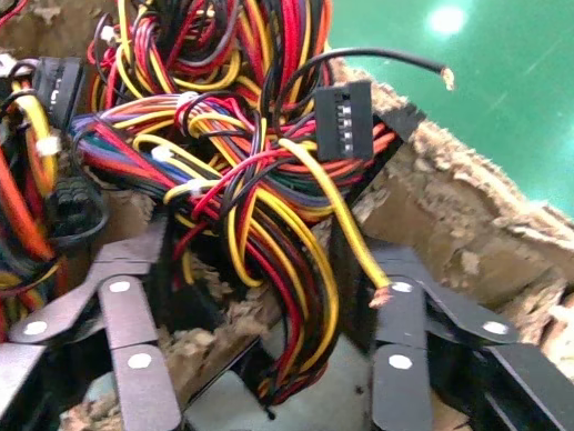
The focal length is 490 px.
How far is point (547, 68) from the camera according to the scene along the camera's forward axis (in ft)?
5.265

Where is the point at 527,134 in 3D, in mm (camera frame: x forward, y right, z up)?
(1460, 671, 228)

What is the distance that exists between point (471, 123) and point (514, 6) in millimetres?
583

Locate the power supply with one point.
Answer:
(308, 399)

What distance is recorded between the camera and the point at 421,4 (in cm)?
171.2

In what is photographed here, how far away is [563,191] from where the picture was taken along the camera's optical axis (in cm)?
137.2

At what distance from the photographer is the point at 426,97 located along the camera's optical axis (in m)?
1.498

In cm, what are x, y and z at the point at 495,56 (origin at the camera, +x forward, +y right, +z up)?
(161.6, 64.9, 50.3)

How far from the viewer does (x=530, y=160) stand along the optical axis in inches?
55.63

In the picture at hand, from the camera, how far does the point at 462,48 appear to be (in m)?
1.619

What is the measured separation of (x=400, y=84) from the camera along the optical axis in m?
1.514

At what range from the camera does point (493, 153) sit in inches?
55.59
